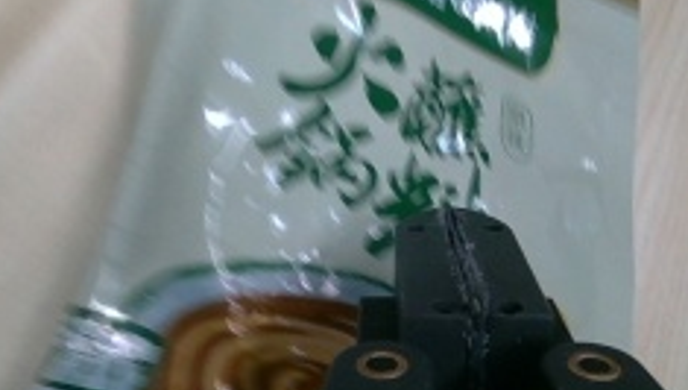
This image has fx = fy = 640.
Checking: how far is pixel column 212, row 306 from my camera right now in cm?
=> 12.3
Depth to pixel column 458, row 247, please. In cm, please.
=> 9.3
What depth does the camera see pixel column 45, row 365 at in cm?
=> 11.5
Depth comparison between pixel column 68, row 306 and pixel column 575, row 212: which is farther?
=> pixel column 575, row 212
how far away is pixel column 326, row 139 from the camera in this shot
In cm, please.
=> 14.3
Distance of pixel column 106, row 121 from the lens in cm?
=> 13.5
